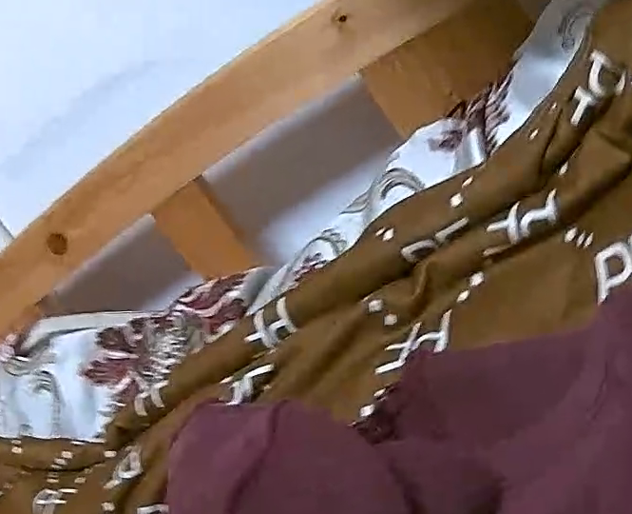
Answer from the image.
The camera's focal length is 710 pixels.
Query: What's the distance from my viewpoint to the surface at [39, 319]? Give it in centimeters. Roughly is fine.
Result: 59cm
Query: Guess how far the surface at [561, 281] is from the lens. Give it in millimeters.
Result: 254mm
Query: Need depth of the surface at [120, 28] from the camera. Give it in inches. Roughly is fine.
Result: 22in
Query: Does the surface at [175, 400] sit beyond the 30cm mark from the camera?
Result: yes
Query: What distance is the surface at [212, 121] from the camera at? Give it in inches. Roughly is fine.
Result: 20in
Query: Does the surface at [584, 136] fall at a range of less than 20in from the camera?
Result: yes
